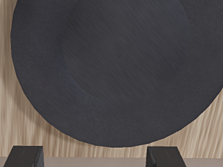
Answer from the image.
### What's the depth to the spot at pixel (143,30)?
Somewhere near 34.2 cm.

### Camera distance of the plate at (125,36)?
Somewhere near 34.1 cm.

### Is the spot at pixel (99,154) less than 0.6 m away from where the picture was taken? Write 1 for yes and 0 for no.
1

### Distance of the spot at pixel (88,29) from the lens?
Maybe 33.0 cm.

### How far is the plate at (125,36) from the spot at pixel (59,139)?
My estimate is 15.3 cm.

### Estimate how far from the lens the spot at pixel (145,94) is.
Roughly 37.1 cm from the viewpoint.

